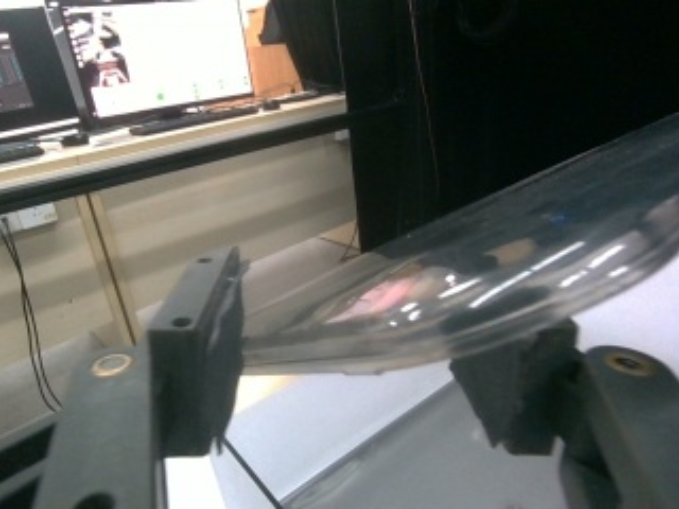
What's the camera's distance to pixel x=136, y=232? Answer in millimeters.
Approx. 1320 mm
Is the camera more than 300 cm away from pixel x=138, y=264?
No
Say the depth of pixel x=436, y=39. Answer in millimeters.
Approx. 1272 mm
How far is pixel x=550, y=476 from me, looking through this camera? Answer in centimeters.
Approx. 24.3 cm
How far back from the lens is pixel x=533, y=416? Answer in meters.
Approx. 0.079 m
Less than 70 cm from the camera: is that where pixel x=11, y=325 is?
No
